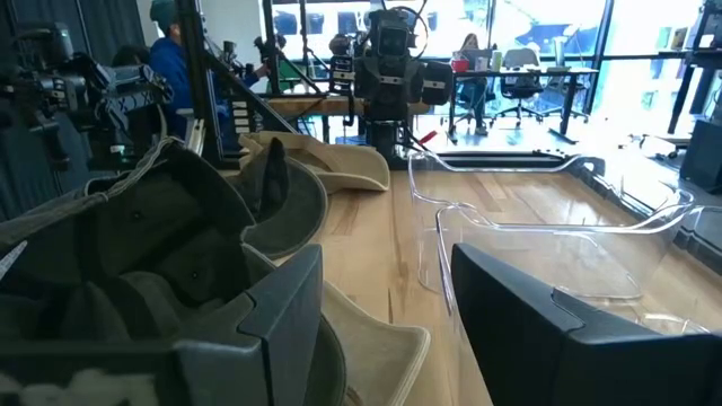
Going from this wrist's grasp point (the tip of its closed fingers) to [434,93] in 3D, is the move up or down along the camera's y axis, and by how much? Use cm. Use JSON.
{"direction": "up", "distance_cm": 19.2}

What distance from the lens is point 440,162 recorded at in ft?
2.44

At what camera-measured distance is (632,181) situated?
60.1cm

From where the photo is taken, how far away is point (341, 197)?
618mm

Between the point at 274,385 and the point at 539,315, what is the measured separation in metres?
0.05

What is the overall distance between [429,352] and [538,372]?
256 mm

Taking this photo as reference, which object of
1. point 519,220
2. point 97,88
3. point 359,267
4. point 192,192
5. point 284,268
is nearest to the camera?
point 284,268

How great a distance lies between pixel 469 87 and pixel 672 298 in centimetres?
416.4

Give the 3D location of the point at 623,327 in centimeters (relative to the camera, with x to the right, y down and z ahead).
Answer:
(4.4, 2.1, 6.1)

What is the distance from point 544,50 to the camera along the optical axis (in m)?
3.92

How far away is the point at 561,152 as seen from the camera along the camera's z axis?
0.77 m

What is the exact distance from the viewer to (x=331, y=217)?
0.55 m

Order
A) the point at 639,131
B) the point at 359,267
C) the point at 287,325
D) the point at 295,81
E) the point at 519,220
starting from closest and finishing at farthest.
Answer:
the point at 287,325
the point at 359,267
the point at 519,220
the point at 295,81
the point at 639,131

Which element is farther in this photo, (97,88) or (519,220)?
(97,88)

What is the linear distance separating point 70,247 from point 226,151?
54.6cm

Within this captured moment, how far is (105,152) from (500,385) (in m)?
0.93

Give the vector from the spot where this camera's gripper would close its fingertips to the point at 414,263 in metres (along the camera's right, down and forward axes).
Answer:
(0.053, 0.051, 0.321)

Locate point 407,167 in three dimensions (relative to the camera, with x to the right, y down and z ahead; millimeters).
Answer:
(97, -75, 747)

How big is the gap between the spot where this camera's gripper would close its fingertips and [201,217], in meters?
0.27

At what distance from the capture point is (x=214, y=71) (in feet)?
2.31

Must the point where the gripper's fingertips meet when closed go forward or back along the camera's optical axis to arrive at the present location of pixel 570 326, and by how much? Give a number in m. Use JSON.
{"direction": "back", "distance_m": 0.048}

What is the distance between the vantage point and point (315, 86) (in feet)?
6.11

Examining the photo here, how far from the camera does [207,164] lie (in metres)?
0.31

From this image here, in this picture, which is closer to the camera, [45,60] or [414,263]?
[414,263]

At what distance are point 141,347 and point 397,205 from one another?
0.56m

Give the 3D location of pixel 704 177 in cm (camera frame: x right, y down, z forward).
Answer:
(290.0, -22.4, 305.5)

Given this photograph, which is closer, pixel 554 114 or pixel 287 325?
pixel 287 325
